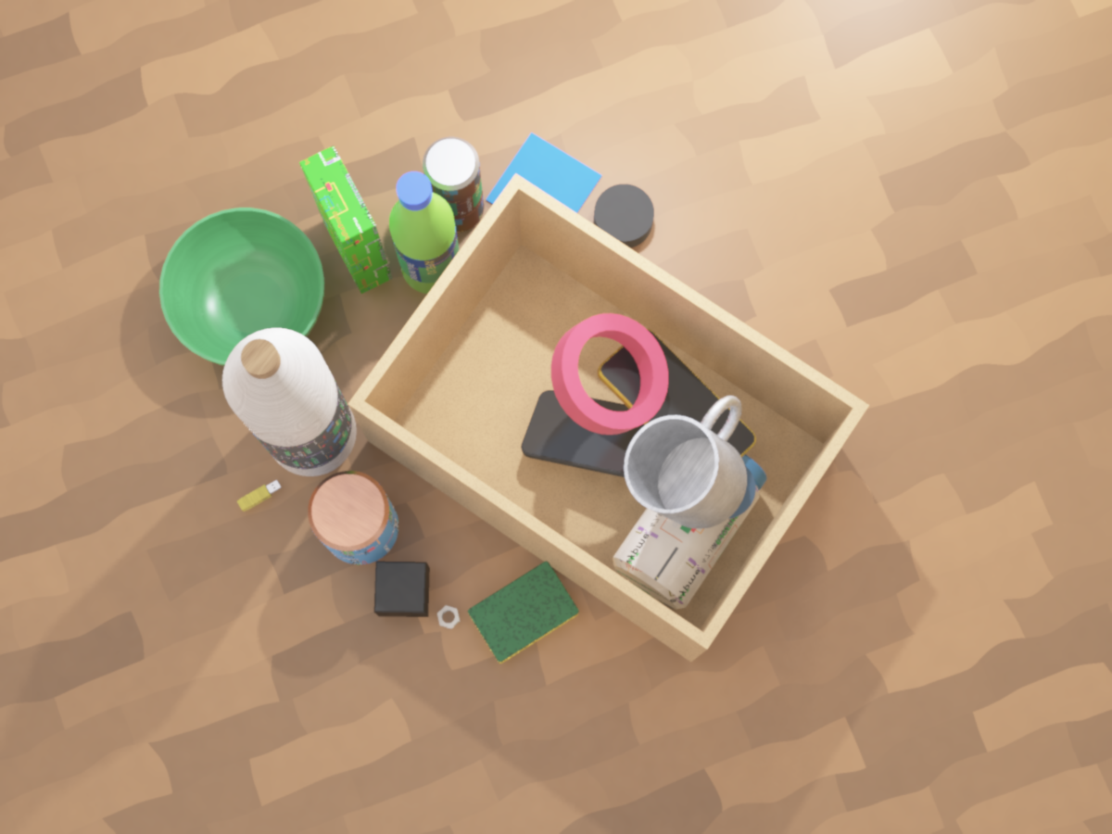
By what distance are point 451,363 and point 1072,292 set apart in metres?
0.623

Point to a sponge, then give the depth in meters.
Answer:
[523,612], 1.624 meters

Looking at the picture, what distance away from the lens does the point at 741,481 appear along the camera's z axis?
1.518 metres

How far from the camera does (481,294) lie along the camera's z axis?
1.694 metres

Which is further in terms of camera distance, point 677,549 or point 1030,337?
point 1030,337

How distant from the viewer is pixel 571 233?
1580 millimetres

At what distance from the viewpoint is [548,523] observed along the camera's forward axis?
65.52 inches

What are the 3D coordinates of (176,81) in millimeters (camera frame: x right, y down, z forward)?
(-388, -344, 1759)

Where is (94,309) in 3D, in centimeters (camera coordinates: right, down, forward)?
(-45.9, -10.7, 170.9)

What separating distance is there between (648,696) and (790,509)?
0.844 ft

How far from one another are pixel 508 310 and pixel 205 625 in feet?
1.393

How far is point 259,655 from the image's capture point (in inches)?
64.57

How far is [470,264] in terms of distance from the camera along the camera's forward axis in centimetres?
156.9

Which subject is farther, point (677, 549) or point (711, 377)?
point (711, 377)

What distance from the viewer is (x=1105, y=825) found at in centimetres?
161.2

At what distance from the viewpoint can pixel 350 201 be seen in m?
1.553

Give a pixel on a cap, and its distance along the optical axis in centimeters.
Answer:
(625, 214), 170.4 centimeters

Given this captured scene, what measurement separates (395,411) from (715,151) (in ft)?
1.384

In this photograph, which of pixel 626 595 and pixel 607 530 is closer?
pixel 626 595
